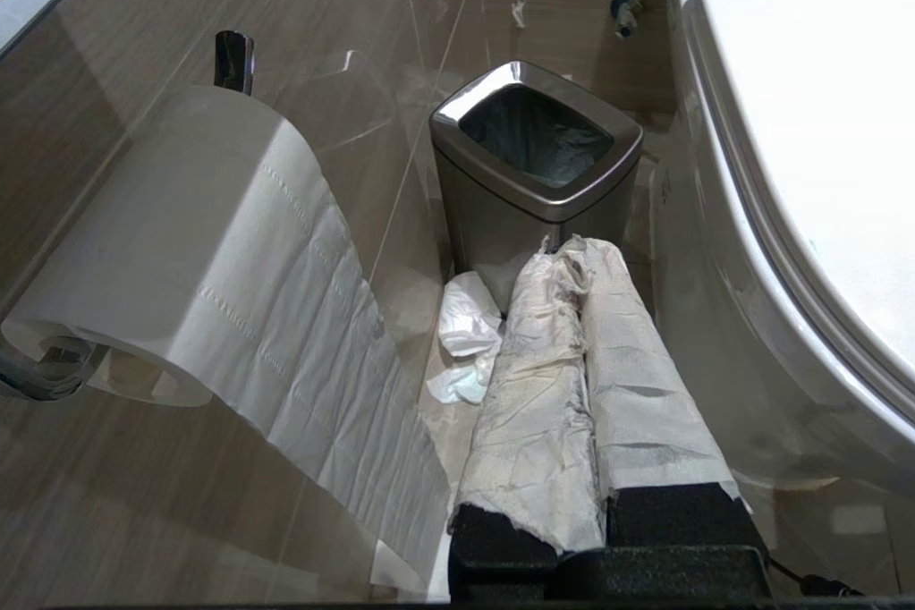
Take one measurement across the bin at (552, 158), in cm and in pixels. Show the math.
Real span ≈ 26.4 cm
Endpoints: (447, 221), (624, 115)
Span in the image = √((624 - 447)² + (221 - 115)²) = 206 px
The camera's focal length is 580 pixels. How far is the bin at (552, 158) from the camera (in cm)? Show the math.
Depth = focal length × real span / span in the image = 580 × 26.4 / 206 = 74.3 cm
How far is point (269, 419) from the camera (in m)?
0.22
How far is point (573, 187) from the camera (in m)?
0.63
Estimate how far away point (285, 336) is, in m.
0.22
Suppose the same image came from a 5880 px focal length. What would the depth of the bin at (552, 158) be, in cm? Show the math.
Depth = focal length × real span / span in the image = 5880 × 26.4 / 206 = 753.6 cm
